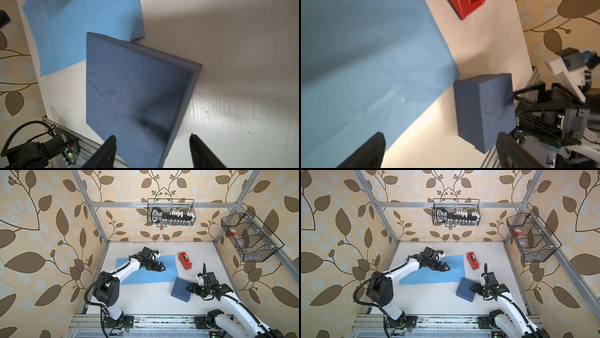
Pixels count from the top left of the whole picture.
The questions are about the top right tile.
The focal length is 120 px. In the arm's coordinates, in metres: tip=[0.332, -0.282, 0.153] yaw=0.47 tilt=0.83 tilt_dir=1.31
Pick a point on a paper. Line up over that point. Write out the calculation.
Paper: pixel (345, 58)
Going straight down, the gripper lands at: (394, 110)
Error right in the image ≈ -0.073 m
Error up in the image ≈ 0.075 m
Image right, in the arm's axes = (cos(yaw), sin(yaw)) = (cos(0.47), sin(0.47)) = (0.892, 0.453)
Image up, in the arm's axes = (-sin(yaw), cos(yaw)) = (-0.453, 0.892)
Move = error right · image right + error up · image up = -0.073 · (0.892, 0.453) + 0.075 · (-0.453, 0.892) = (-0.099, 0.034) m
Target = tip + move = (0.332, -0.282) + (-0.099, 0.034) = (0.233, -0.248) m
Length of the move = √((-0.099)² + 0.034²) = 0.105 m
Lined up already (within 0.02 m)? 0.105 ≥ 0.02, so no
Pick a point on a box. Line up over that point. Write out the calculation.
Box: pixel (482, 113)
Going straight down, the gripper lands at: (394, 110)
Error right in the image ≈ 0.147 m
Error up in the image ≈ -0.011 m
Image right, in the arm's axes = (cos(yaw), sin(yaw)) = (cos(0.47), sin(0.47)) = (0.892, 0.453)
Image up, in the arm's axes = (-sin(yaw), cos(yaw)) = (-0.453, 0.892)
Move = error right · image right + error up · image up = 0.147 · (0.892, 0.453) + (-0.011) · (-0.453, 0.892) = (0.136, 0.057) m
Target = tip + move = (0.332, -0.282) + (0.136, 0.057) = (0.468, -0.225) m
Length of the move = √(0.136² + 0.057²) = 0.147 m
Lined up already (within 0.02 m)? 0.147 ≥ 0.02, so no
